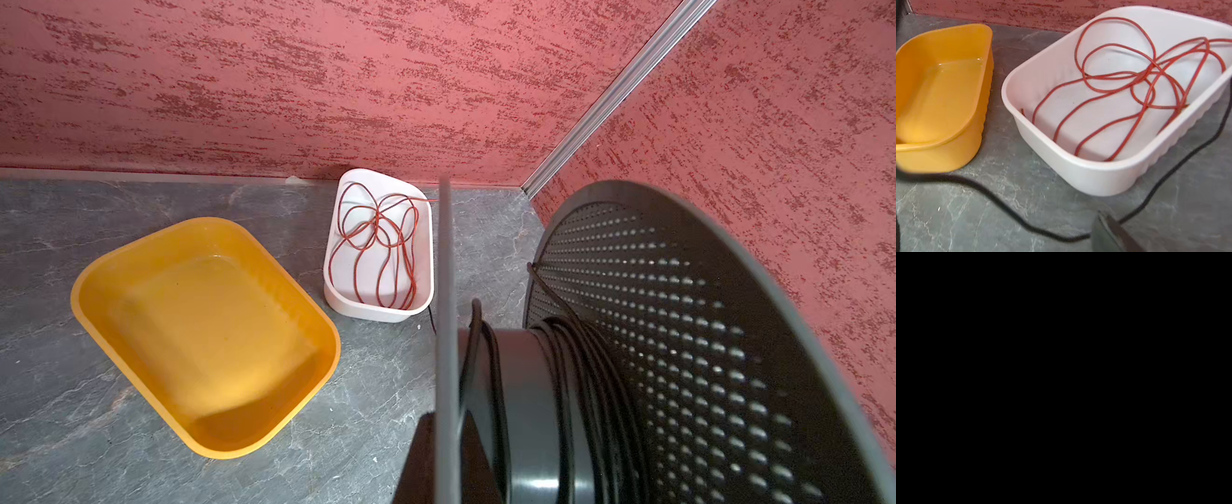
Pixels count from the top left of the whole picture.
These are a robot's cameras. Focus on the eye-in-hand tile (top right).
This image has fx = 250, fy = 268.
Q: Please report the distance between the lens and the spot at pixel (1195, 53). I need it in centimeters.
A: I'd estimate 34.3 cm.
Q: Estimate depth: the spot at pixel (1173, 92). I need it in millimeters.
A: The depth is 350 mm.
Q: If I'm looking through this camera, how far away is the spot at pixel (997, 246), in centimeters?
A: About 23.8 cm from the camera.
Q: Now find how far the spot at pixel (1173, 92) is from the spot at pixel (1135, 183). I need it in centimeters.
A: 12.9 cm or so.
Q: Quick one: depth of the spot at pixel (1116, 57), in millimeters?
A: Depth: 381 mm.
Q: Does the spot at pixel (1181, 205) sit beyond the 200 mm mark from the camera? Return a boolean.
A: True
